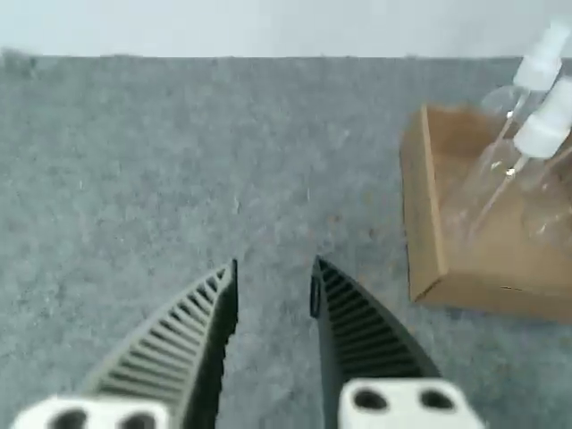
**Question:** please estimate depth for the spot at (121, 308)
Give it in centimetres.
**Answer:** Approx. 29 centimetres

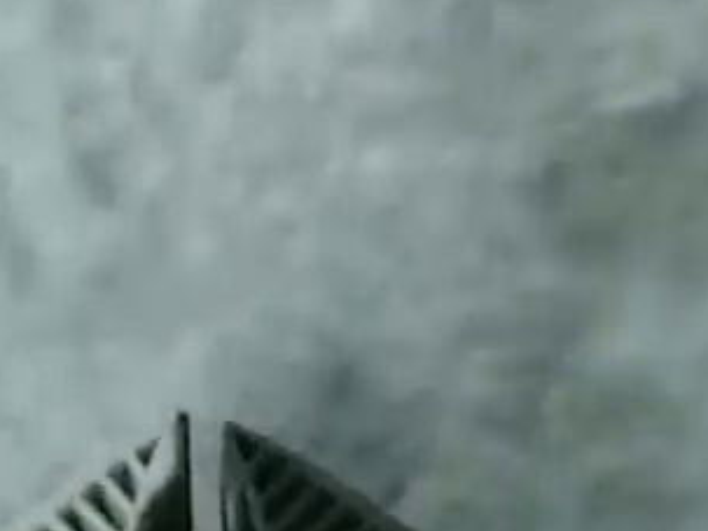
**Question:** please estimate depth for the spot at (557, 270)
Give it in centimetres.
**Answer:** Approx. 15 centimetres

